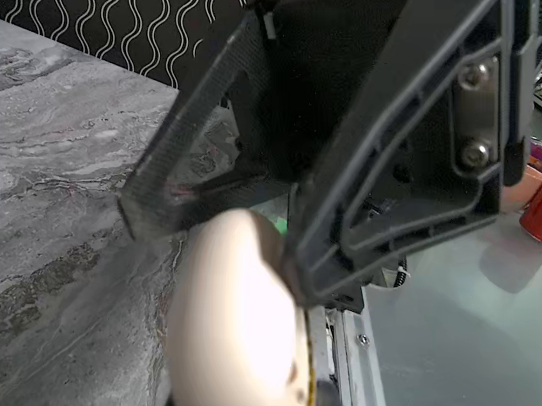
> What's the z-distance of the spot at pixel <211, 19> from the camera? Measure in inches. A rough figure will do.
Estimated at 27 inches.
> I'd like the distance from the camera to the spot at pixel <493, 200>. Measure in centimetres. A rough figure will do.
Approximately 13 centimetres.
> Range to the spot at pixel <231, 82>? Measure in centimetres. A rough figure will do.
14 centimetres.
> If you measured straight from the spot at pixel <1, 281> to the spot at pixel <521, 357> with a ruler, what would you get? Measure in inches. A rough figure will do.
Close to 20 inches.
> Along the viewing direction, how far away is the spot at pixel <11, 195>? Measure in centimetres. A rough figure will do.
It's about 39 centimetres away.
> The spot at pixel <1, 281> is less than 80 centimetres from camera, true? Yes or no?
yes
